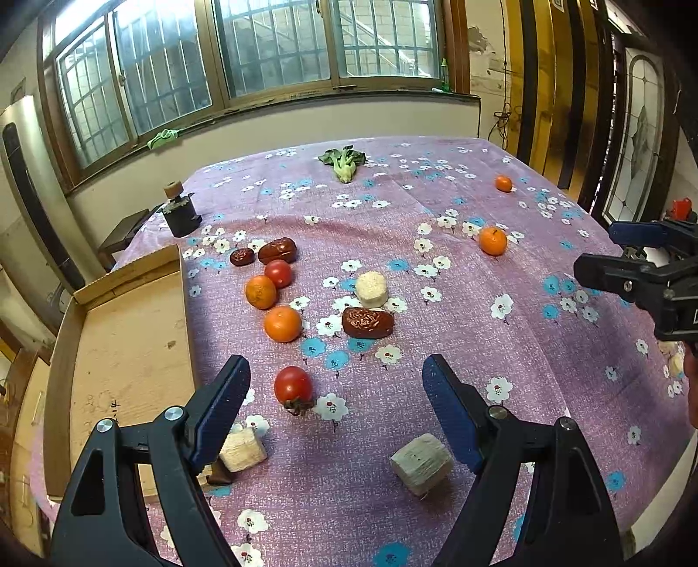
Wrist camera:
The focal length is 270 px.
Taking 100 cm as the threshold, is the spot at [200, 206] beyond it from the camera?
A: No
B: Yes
A: No
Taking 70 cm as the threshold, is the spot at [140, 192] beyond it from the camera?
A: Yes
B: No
A: Yes
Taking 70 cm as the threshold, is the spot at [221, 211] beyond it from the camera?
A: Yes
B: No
B: No
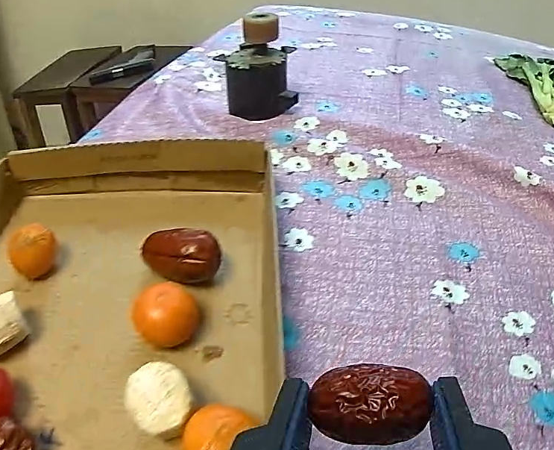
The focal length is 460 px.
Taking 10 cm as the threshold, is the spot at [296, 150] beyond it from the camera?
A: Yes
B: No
A: Yes
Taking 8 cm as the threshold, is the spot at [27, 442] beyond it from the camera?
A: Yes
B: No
A: Yes
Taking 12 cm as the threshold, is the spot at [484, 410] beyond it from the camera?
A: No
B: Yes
B: Yes
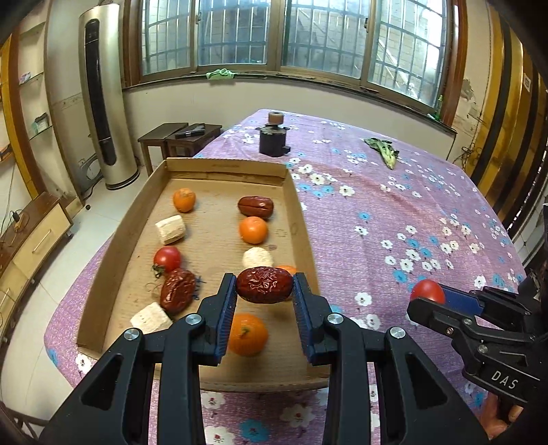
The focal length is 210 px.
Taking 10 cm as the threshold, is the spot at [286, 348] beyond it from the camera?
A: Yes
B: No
A: Yes
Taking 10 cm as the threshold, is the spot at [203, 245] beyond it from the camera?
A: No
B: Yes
B: Yes
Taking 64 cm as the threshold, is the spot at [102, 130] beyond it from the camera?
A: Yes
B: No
A: Yes
